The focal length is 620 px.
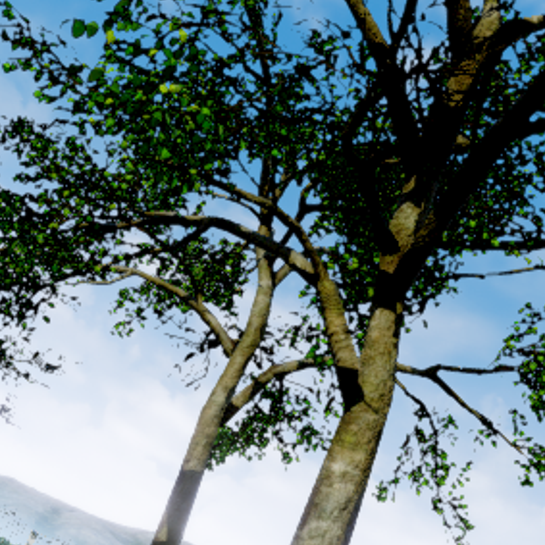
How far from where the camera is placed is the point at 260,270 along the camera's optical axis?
27.6 m

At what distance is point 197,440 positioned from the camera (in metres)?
22.9

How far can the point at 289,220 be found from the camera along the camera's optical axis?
10.7m

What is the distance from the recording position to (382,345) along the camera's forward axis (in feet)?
32.5

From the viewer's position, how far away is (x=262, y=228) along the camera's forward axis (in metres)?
29.7

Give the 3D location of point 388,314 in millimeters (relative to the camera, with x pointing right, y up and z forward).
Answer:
(1693, -707, 10288)

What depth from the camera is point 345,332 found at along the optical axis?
33.6 feet

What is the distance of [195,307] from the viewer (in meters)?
28.2

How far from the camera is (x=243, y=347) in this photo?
2502cm

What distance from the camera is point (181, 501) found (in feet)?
71.5
